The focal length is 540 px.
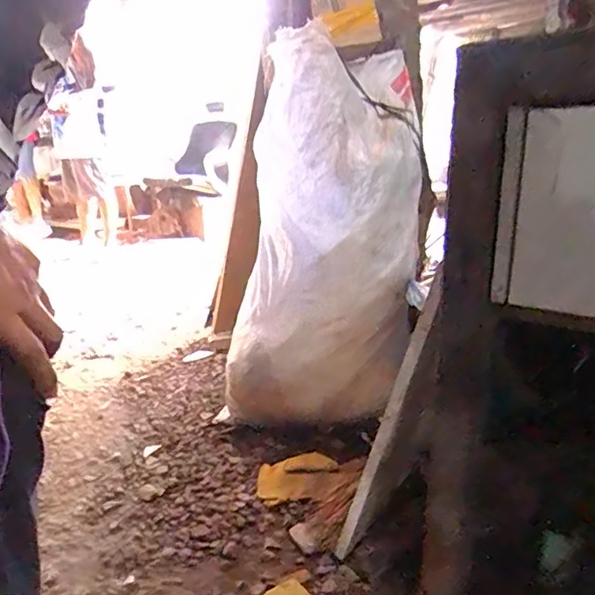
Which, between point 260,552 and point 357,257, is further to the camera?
point 357,257

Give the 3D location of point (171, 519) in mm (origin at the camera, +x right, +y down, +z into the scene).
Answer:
(-238, 420, 1028)

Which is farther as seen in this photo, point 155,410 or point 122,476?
point 155,410

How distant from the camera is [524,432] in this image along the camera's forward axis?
0.738m

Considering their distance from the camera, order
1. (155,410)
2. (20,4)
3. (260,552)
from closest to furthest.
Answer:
(20,4) < (260,552) < (155,410)

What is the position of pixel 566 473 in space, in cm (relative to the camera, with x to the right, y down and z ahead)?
(35.7, 23.2, 72.0)

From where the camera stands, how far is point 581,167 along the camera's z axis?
2.068 feet

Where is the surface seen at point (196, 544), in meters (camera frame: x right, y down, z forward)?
(-0.177, 0.435, 0.956)

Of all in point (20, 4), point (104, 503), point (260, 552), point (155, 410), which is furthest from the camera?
point (155, 410)

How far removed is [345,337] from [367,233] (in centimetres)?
22.6

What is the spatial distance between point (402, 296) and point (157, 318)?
1190mm

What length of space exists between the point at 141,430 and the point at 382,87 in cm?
100.4

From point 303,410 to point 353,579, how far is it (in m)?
0.345

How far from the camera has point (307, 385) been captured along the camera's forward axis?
1.128 meters

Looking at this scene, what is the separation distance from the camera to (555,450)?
72.0 centimetres

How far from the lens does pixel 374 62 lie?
49.09 inches

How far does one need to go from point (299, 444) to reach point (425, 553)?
1.497 feet

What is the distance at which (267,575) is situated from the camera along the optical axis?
883mm

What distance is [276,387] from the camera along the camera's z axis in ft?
3.740

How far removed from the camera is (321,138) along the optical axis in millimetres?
1059

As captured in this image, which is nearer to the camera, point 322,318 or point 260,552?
point 260,552

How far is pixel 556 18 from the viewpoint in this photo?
127.8 cm

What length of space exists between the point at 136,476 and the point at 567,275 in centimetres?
91.3
